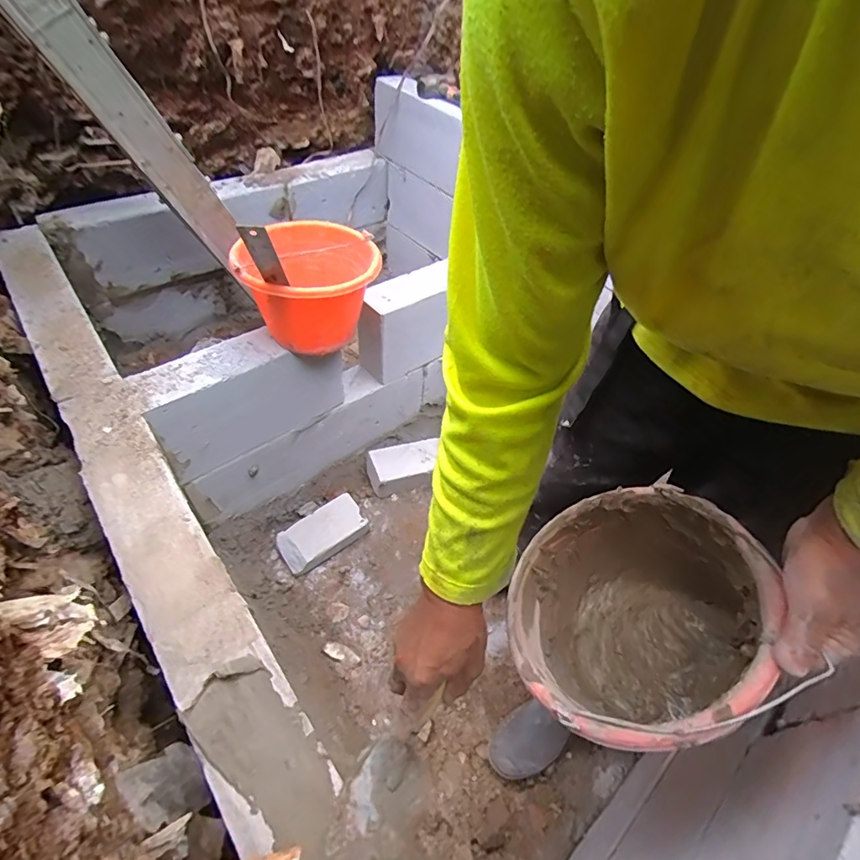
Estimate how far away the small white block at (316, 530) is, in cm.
109.1
